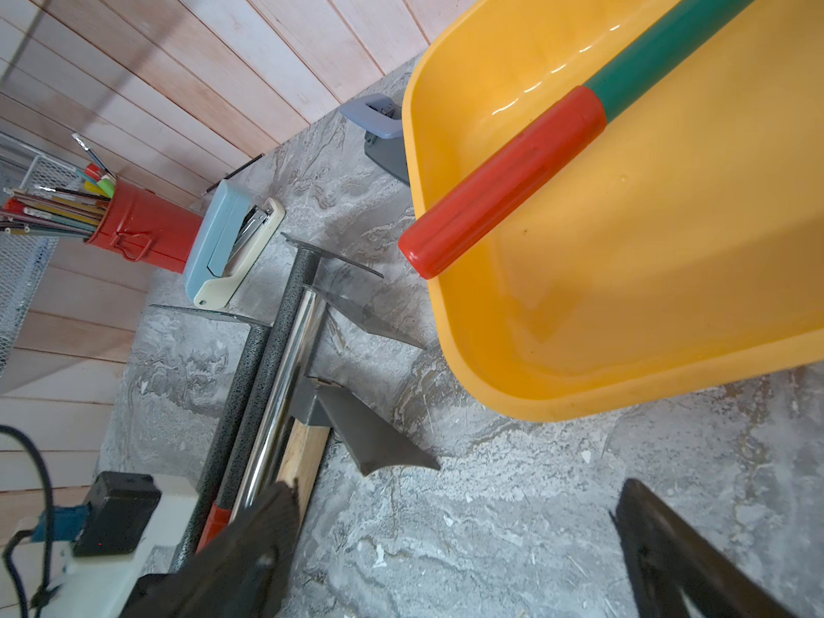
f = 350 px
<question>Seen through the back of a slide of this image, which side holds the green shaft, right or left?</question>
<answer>left</answer>
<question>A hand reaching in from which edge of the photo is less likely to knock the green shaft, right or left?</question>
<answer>left</answer>
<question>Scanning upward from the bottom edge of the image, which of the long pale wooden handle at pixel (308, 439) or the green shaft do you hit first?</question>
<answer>the long pale wooden handle</answer>
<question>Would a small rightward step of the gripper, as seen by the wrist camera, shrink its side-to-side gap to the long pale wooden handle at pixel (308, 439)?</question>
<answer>no</answer>
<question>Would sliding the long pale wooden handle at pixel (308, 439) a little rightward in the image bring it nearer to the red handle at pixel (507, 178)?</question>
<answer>yes</answer>
